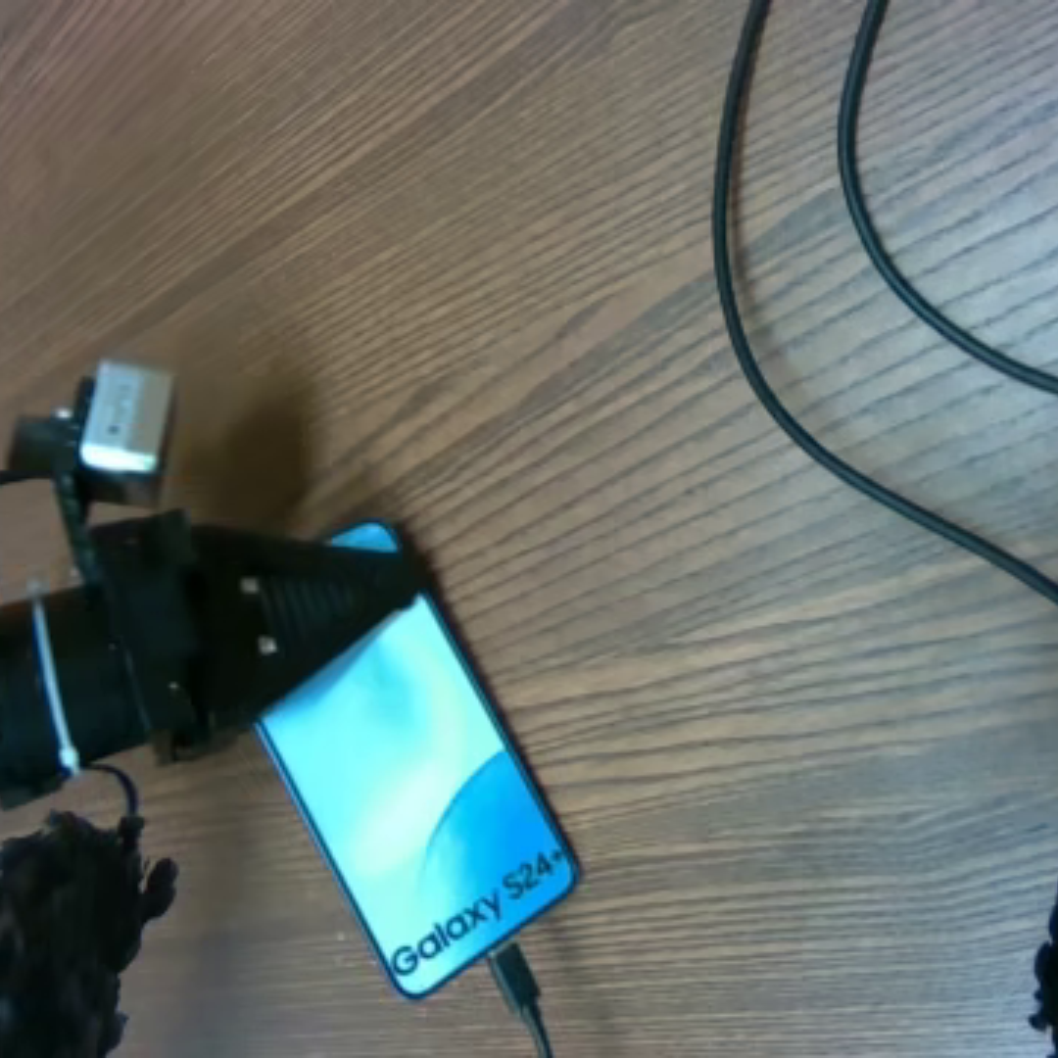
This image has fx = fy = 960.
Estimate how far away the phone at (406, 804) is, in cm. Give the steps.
Real size ≈ 8.2 cm
Edges: (320, 851), (511, 747)
Apparent size = √((511 - 320)² + (851 - 747)²) = 217 px
Distance from the camera = focal length × real size / apparent size = 960 × 8.2 / 217 = 36.3 cm
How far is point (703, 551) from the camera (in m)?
0.325
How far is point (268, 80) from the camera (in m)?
0.393
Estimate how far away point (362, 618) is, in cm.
34.5
